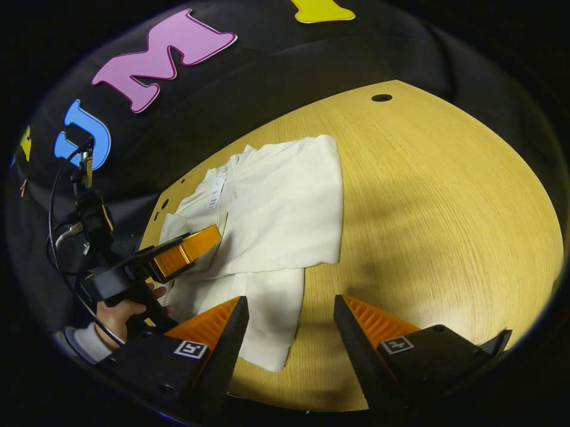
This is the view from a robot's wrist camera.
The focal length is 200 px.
Operator: Is the point at x=269, y=101 nearer the camera than the point at x=428, y=252, or is it the reverse?
Robot: The point at x=428, y=252.
Operator: I want to know how far the point at x=220, y=311 is from the camera.
Robot: About 4.5 inches.
Operator: What's the z-distance of the point at x=411, y=270 from the camera?
Robot: About 6.1 inches.
